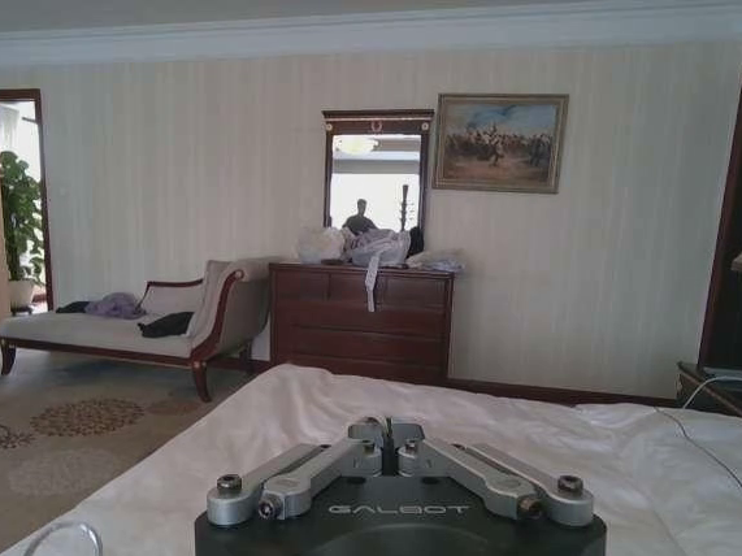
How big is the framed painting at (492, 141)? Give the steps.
Physical size ≈ 79.8 cm
Opposite edges: (437, 139), (562, 144)
Size in pixels = sqrt((562 - 437)^2 + (144 - 139)^2) = 125 px
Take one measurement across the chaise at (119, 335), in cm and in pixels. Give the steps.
Physical size ≈ 181.1 cm
Opposite edges: (1, 341), (261, 328)
Size in pixels = sqrt((261 - 1)^2 + (341 - 328)^2) = 260 px
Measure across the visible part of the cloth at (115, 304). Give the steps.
Physical size ≈ 33.3 cm
Opposite edges: (92, 302), (138, 307)
Size in pixels = sqrt((138 - 92)^2 + (307 - 302)^2) = 46 px
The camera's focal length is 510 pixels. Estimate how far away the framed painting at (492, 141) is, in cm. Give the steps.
Distance from the camera = focal length * physical size / size in pixels = 510 * 79.8 / 125 = 325.6 cm
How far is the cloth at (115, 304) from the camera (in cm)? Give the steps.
Distance from the camera = focal length * physical size / size in pixels = 510 * 33.3 / 46 = 369.2 cm
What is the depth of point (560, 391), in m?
3.496
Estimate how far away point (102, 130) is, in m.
3.964
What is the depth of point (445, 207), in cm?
348.9
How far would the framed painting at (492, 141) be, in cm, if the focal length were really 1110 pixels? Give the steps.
Distance from the camera = focal length * physical size / size in pixels = 1110 * 79.8 / 125 = 708.6 cm
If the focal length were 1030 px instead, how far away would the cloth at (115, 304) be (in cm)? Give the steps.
Distance from the camera = focal length * physical size / size in pixels = 1030 * 33.3 / 46 = 745.6 cm
